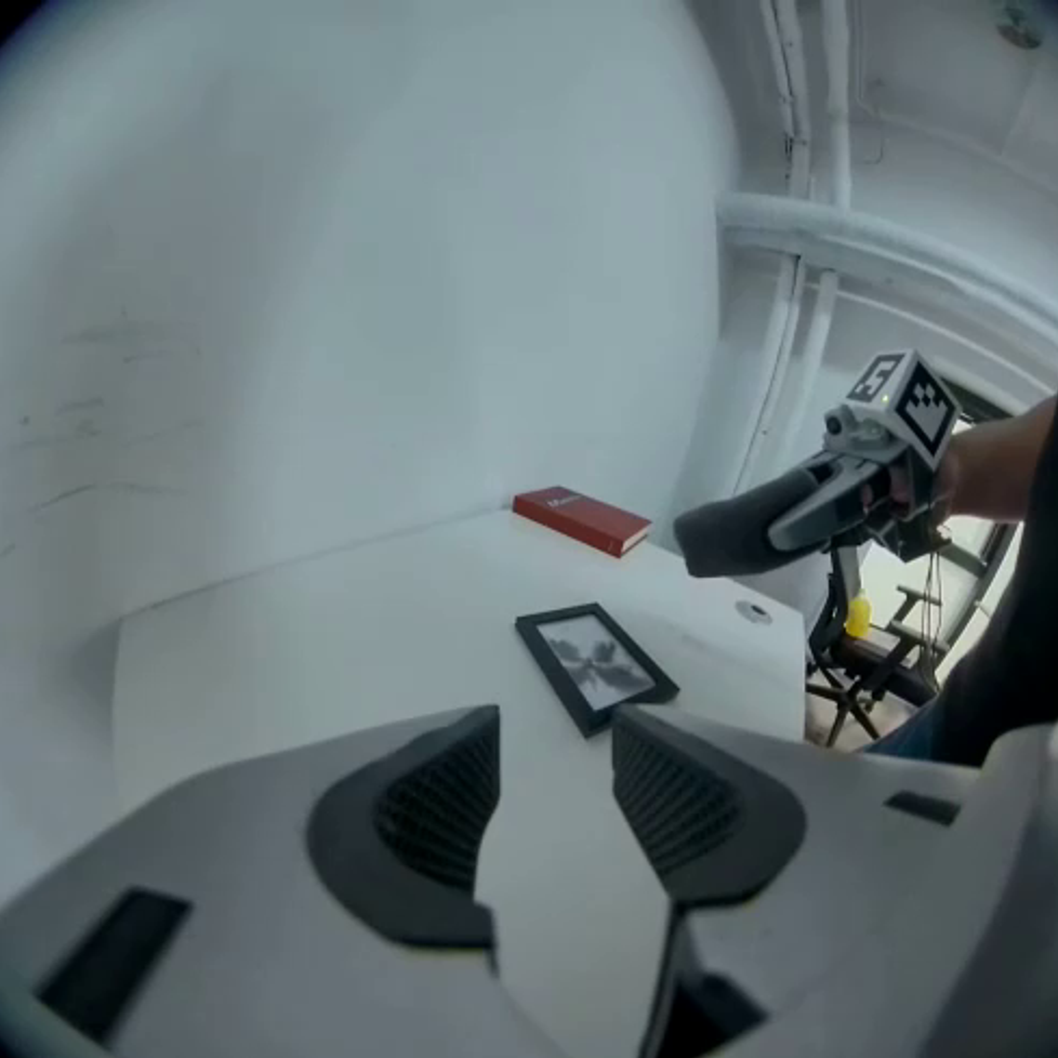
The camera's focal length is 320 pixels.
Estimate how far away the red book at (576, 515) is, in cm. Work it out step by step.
Real size: about 26.8 cm
Opposite edges: (521, 493), (639, 541)
Size in the image = sqrt((639 - 521)^2 + (541 - 493)^2) = 127 px
Depth = focal length * real size / size in the image = 320 * 26.8 / 127 = 67.5 cm
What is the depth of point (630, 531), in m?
0.62
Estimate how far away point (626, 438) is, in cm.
103.1
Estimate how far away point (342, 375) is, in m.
0.34
